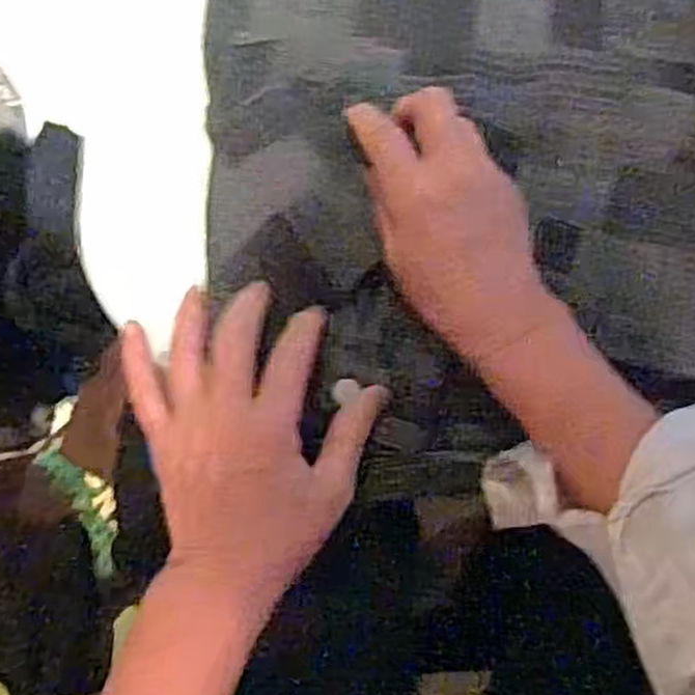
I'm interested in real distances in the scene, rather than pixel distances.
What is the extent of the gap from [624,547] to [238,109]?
12.48 inches

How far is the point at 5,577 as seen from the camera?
0.877 metres

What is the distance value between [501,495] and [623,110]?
24.8 centimetres

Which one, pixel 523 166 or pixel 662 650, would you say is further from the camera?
pixel 523 166

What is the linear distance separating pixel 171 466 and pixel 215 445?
24mm

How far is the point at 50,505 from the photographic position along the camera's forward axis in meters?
0.889

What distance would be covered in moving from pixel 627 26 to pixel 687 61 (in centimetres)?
4.5

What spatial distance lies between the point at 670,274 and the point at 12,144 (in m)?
0.782

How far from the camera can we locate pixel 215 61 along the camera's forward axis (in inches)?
19.74

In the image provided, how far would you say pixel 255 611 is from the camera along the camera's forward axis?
380mm

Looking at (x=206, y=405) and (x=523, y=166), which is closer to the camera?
(x=206, y=405)

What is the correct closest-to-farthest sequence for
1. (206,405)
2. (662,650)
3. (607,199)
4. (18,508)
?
1. (662,650)
2. (206,405)
3. (607,199)
4. (18,508)

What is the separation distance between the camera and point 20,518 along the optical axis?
89.3 cm

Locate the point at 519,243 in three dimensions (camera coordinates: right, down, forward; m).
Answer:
(0.090, -0.054, 0.408)

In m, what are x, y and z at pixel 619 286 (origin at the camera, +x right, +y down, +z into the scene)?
(0.159, -0.035, 0.450)

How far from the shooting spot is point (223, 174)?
0.460 m

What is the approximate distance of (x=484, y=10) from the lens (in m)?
0.507

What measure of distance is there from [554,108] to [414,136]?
119mm

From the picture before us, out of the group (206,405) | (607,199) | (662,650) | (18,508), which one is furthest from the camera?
(18,508)

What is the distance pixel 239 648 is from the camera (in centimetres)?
37.4

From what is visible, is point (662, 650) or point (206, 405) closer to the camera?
point (662, 650)

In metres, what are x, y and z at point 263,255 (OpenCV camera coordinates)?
(-0.045, -0.051, 0.452)

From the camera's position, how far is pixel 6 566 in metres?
0.879
